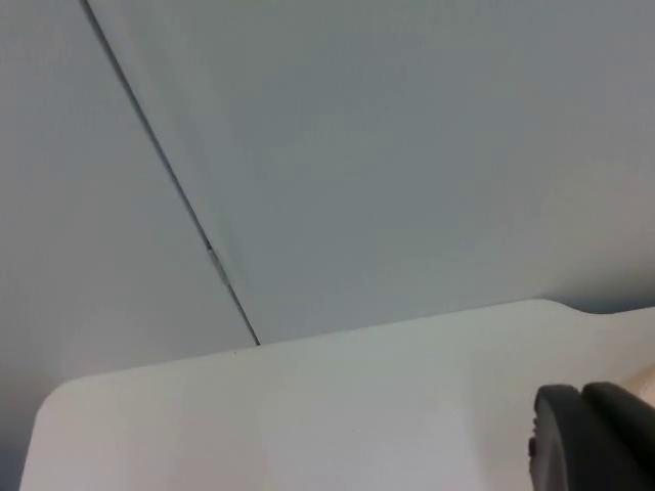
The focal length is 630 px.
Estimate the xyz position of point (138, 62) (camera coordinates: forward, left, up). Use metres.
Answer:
(0.357, 0.109, 0.110)

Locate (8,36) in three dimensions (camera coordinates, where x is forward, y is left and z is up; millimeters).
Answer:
(337, 172, 118)

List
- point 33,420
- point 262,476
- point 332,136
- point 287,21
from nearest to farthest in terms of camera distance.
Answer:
point 287,21
point 332,136
point 262,476
point 33,420

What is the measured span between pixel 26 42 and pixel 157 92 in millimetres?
72

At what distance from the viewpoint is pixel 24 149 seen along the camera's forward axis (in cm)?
39.5

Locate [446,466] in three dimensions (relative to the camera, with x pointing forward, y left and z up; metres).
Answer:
(0.499, -0.091, -0.166)

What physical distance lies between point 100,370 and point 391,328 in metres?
0.28

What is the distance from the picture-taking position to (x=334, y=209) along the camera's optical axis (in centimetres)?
46.6

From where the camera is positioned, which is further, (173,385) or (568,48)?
(173,385)

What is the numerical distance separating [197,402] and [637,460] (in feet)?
1.66

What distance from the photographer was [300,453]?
0.53 metres

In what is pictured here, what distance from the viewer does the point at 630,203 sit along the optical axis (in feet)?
1.62

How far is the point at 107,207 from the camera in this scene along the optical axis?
1.446ft

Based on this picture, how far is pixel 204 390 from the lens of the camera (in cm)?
58.3

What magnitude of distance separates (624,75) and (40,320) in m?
0.48

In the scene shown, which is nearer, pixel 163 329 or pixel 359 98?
pixel 359 98

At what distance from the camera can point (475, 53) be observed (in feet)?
1.23

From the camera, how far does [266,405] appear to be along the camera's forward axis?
0.56 meters

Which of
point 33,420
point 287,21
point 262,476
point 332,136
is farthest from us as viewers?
point 33,420

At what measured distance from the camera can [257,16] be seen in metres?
0.34

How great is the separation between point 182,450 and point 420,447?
20.4 centimetres

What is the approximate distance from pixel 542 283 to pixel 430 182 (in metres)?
0.18

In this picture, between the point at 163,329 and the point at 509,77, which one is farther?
the point at 163,329
